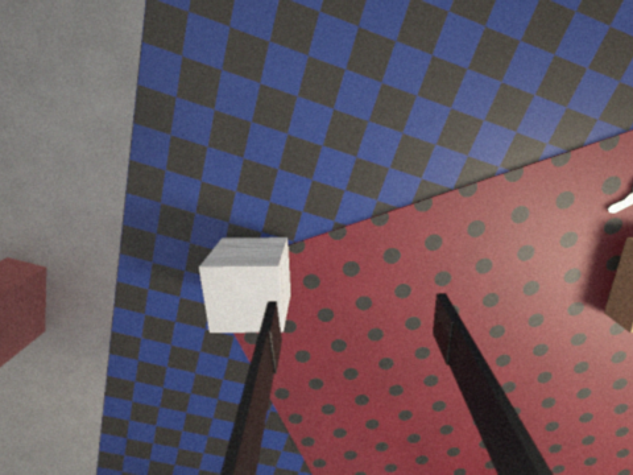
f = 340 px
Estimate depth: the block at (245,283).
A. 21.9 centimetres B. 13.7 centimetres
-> A. 21.9 centimetres
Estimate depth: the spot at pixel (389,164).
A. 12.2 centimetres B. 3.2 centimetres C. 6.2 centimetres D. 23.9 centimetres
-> D. 23.9 centimetres
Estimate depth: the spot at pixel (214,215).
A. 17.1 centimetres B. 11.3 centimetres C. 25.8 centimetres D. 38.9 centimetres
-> C. 25.8 centimetres
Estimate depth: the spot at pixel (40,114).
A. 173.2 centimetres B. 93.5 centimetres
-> B. 93.5 centimetres
